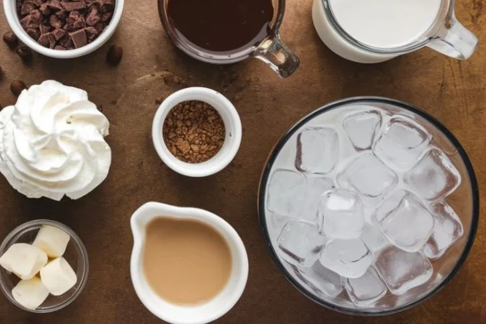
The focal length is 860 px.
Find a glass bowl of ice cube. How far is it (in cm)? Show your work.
Location: (368, 205)
Edge pixels: (262, 180), (474, 232)
Size in pixels = √((474 - 262)² + (232 - 180)²) = 218 px
True size ≈ 12.6 cm
Distance from the camera = focal length × true size / size in pixels = 860 × 12.6 / 218 = 49.7 cm
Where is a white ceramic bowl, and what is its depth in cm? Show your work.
Location: (177, 309)
Edge pixels: (140, 207), (223, 313)
Size in pixels = √((223 - 140)² + (313 - 207)²) = 135 px
True size ≈ 7.8 cm
Distance from the camera = focal length × true size / size in pixels = 860 × 7.8 / 135 = 49.7 cm
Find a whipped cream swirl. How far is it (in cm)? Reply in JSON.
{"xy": [51, 142], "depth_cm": 48.5}
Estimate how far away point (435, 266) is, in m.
0.499
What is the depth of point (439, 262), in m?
0.499
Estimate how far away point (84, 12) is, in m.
0.510
